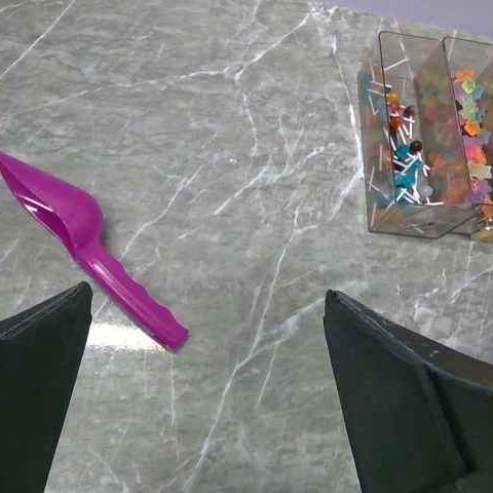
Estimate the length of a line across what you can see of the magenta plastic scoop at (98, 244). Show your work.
True size ≈ 20.5 cm
Opposite edges: (17, 159), (187, 337)
Size in pixels = sqrt((187 - 17)^2 + (337 - 159)^2) = 246 px
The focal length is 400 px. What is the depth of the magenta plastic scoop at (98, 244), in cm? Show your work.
Depth = focal length * true size / size in pixels = 400 * 20.5 / 246 = 33.3 cm
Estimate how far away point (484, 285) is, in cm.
42.2
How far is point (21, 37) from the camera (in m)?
0.446
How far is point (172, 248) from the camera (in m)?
0.385
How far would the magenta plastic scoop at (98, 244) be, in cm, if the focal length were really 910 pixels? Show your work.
Depth = focal length * true size / size in pixels = 910 * 20.5 / 246 = 75.8 cm
